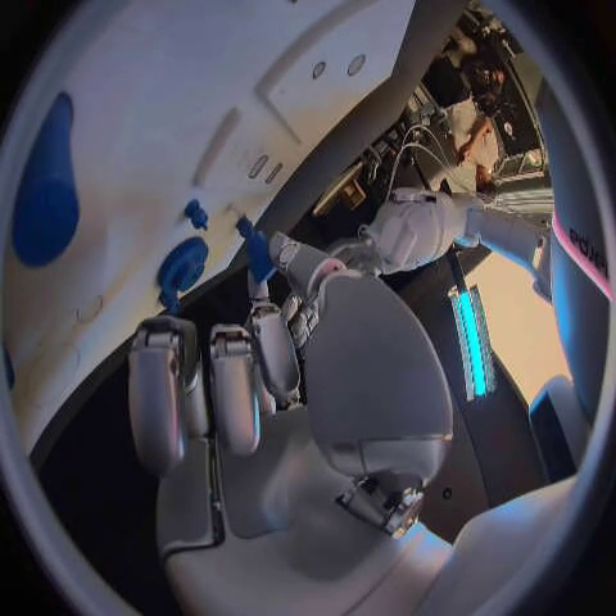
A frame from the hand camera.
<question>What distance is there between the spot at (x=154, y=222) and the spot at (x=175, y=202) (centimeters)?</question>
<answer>About 1.9 centimeters.</answer>
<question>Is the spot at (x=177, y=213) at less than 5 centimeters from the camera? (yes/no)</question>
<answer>No.</answer>
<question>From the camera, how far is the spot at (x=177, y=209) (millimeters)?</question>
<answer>About 104 millimeters.</answer>
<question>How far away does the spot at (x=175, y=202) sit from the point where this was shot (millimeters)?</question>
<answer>About 96 millimeters.</answer>
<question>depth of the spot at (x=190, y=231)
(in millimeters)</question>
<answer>About 140 millimeters.</answer>
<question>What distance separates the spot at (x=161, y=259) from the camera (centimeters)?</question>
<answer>About 12.5 centimeters.</answer>
